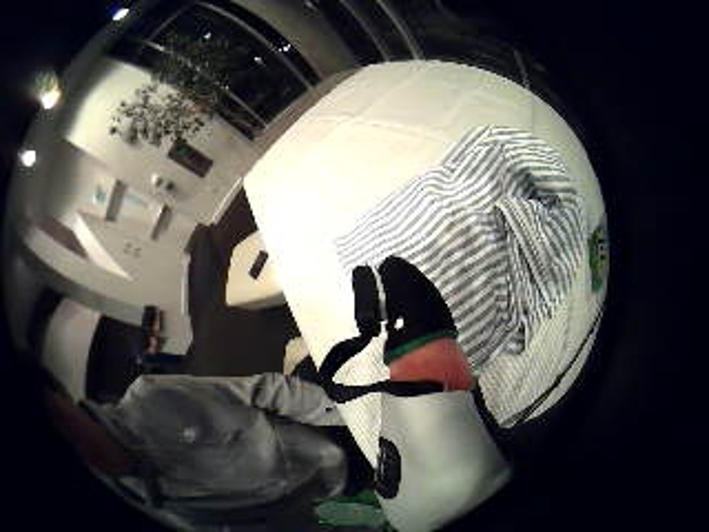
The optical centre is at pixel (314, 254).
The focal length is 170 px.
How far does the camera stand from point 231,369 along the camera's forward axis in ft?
3.80

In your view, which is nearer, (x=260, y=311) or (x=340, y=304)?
(x=340, y=304)

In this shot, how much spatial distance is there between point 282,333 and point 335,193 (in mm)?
961

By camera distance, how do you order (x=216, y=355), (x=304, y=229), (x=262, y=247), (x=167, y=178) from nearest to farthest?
(x=304, y=229), (x=262, y=247), (x=216, y=355), (x=167, y=178)

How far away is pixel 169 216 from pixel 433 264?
11.451 ft

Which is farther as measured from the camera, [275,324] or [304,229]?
[275,324]

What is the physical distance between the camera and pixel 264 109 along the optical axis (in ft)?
7.38

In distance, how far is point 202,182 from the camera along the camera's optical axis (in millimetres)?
2234

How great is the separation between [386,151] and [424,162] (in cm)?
8.5

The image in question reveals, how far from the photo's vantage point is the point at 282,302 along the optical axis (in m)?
0.94

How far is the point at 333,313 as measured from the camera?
0.24 metres

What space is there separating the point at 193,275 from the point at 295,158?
260.8cm

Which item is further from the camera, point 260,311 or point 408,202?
point 260,311

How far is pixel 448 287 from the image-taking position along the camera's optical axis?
0.14 metres

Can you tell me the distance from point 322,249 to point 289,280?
86 mm

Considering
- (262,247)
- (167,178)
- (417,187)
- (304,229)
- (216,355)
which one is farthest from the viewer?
(167,178)

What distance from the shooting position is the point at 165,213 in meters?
2.29

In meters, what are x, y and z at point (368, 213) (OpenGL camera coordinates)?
(0.078, 0.057, -0.235)

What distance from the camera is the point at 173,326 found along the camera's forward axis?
169.5 centimetres

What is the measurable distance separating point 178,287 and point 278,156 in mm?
2734

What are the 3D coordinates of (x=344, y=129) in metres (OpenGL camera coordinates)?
(0.082, 0.341, -0.400)

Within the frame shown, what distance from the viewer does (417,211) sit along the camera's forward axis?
177 mm

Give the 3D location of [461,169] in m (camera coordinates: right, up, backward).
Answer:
(0.200, 0.115, -0.169)
